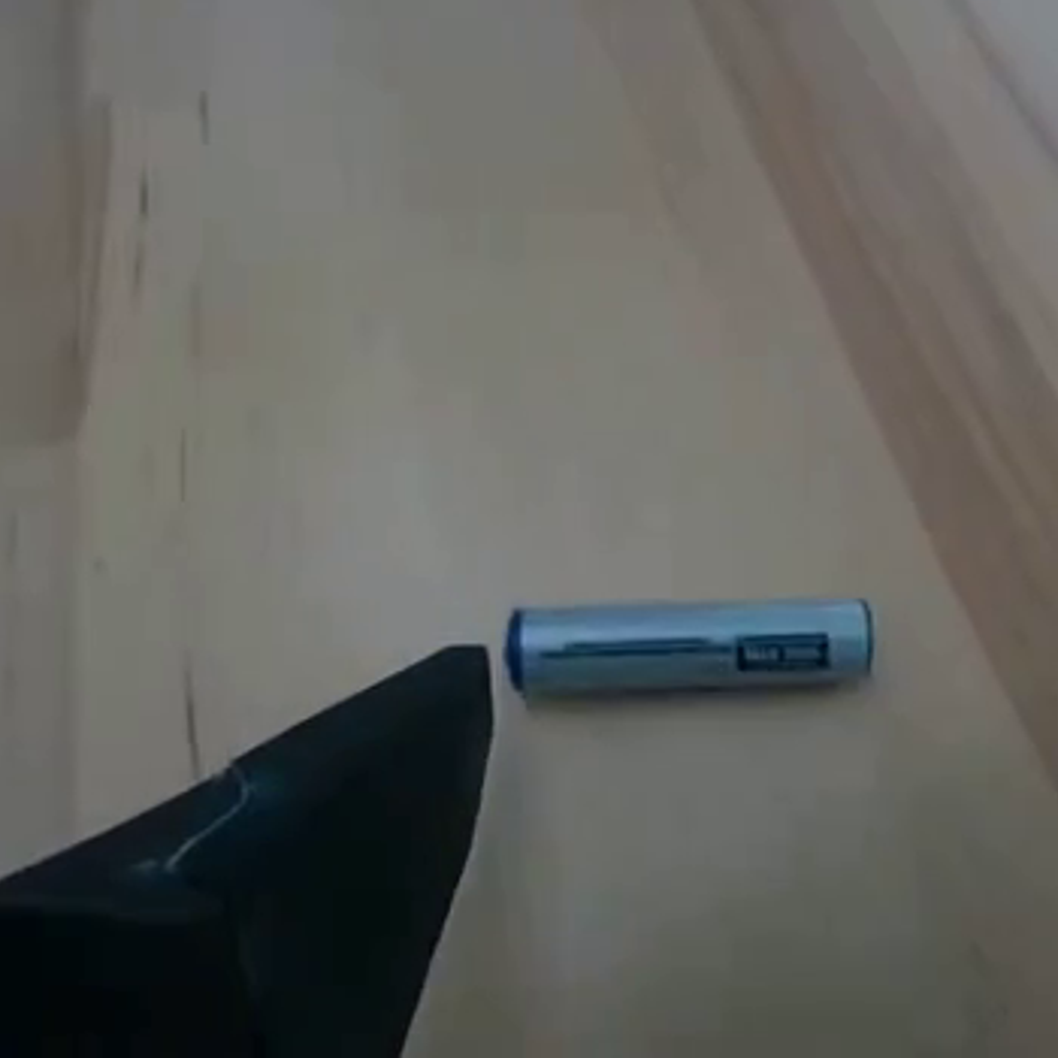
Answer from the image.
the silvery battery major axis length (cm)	4.4
